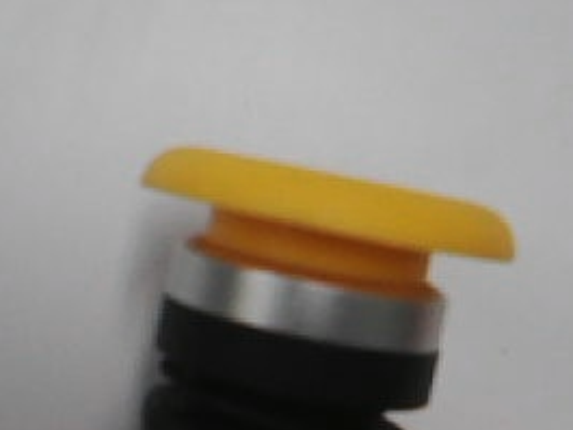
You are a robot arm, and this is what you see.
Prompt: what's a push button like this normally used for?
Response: it's pressed to switch a machine or circuit on or off.

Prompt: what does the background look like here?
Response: a plain light grey surface

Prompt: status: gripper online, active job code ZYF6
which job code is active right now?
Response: the active job code is ZYF6.

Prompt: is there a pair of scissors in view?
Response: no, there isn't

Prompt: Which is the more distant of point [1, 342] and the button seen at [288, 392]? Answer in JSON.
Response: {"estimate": "point [1, 342]"}

